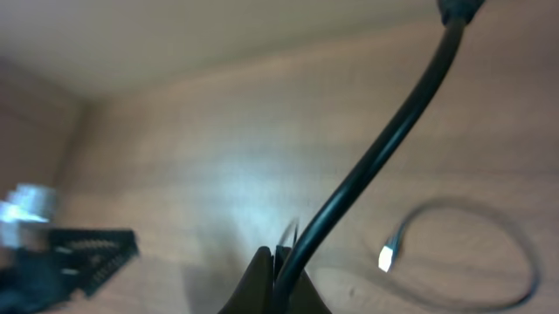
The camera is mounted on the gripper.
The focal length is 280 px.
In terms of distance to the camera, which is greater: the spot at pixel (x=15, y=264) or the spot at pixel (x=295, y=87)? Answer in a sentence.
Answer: Of the spot at pixel (x=15, y=264) and the spot at pixel (x=295, y=87), the more distant from the viewpoint is the spot at pixel (x=295, y=87).
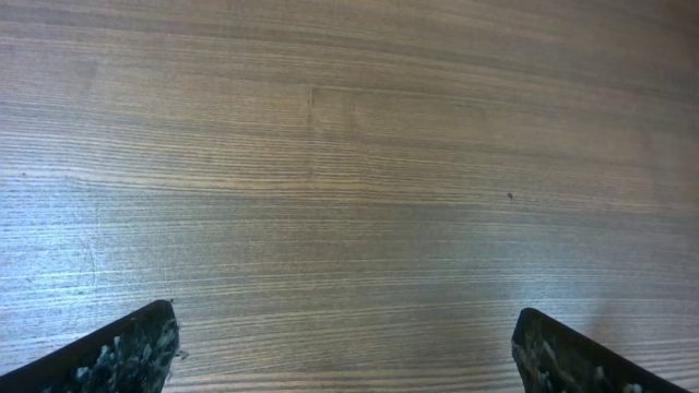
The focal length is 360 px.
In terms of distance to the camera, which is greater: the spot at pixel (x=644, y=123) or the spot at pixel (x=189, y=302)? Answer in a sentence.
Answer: Of the spot at pixel (x=644, y=123) and the spot at pixel (x=189, y=302), the more distant from the viewpoint is the spot at pixel (x=644, y=123).
